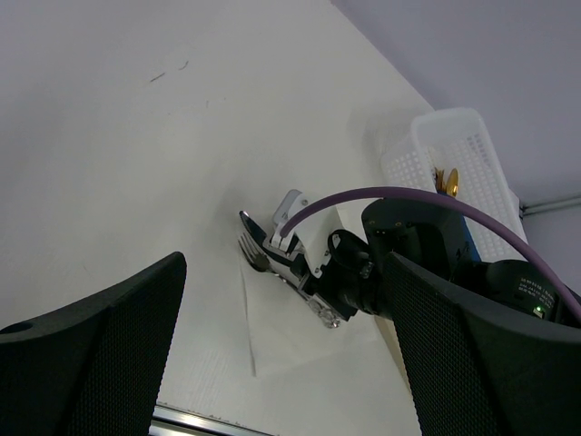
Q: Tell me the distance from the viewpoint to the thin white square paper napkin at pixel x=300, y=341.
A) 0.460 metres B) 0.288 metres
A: A)
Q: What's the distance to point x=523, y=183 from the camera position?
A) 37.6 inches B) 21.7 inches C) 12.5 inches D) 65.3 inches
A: A)
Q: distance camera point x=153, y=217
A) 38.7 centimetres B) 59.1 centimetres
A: A)
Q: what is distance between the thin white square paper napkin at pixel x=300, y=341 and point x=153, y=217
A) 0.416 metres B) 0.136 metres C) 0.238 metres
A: C)
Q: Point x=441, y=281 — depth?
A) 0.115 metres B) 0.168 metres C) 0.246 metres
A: A)
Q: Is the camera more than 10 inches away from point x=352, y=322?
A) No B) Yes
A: B)
